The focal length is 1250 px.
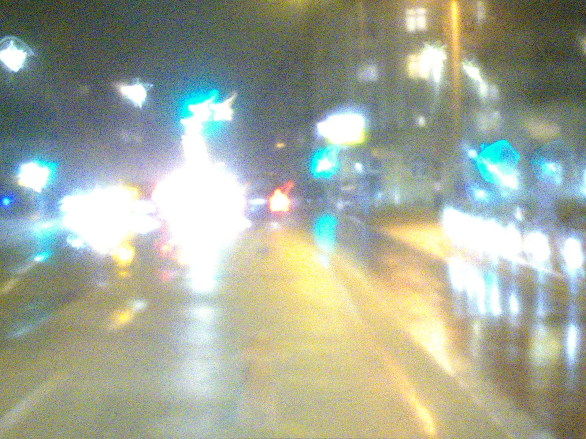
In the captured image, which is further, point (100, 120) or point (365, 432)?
point (100, 120)

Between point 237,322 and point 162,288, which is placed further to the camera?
point 162,288

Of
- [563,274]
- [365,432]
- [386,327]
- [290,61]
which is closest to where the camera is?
[365,432]

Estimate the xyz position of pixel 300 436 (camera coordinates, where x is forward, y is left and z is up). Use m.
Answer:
(7.11, -0.04, -1.22)

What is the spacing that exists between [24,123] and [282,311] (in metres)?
55.3

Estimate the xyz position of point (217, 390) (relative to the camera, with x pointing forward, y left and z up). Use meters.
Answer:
(8.50, 0.51, -1.15)

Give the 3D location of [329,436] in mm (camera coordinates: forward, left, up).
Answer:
(7120, -206, -1227)

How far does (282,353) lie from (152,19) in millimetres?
56123

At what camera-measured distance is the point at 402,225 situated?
5766 centimetres

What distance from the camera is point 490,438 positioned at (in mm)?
7118

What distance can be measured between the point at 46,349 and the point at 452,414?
4.11 meters

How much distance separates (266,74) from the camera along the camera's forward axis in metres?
57.5

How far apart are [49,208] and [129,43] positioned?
31.6ft

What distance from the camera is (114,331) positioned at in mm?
11681

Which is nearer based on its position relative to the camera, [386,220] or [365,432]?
[365,432]

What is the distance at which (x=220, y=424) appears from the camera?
743 cm

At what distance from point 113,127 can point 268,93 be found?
890 centimetres

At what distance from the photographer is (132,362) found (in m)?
9.99

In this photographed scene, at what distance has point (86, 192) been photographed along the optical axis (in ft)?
232

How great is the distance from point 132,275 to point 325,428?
10.7 m

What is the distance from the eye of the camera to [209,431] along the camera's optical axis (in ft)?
24.1

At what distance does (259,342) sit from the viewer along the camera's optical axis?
36.6 feet

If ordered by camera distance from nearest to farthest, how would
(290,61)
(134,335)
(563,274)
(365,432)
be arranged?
(365,432)
(134,335)
(563,274)
(290,61)
